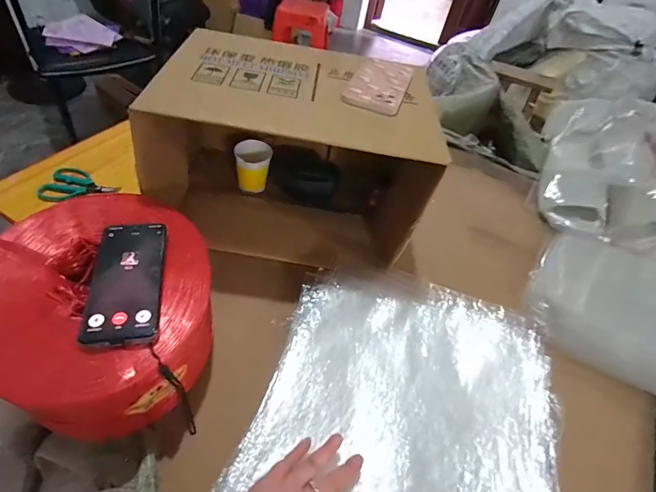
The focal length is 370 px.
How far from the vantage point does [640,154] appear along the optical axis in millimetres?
842

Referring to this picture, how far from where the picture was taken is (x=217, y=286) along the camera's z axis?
0.59m

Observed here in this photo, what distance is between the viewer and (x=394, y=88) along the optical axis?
556 millimetres

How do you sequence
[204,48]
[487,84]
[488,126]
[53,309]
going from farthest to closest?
[488,126], [487,84], [204,48], [53,309]

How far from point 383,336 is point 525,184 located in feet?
2.02

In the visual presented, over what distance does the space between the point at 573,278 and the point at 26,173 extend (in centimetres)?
106.9

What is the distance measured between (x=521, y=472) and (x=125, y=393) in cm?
44.6

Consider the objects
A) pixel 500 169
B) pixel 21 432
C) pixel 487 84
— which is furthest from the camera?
pixel 487 84

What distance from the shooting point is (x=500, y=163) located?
1026 millimetres

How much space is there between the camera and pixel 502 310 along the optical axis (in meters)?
0.58

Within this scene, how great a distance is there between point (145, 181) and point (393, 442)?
1.620ft

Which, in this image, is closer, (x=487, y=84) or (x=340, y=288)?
(x=340, y=288)

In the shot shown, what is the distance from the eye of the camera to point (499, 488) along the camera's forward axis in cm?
42.9

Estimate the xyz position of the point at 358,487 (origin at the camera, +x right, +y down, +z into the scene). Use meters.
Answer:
(0.031, 0.262, 0.403)

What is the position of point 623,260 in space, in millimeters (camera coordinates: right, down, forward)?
(554, 27, 752)

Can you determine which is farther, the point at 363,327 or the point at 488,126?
the point at 488,126

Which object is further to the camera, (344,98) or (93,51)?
(93,51)

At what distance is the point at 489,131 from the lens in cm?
137.7

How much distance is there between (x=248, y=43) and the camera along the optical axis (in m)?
0.61

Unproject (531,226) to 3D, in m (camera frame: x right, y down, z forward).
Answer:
(0.426, -0.042, 0.826)

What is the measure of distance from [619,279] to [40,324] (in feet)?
2.92

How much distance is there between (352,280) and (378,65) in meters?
0.35

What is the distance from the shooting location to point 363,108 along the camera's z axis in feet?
1.68
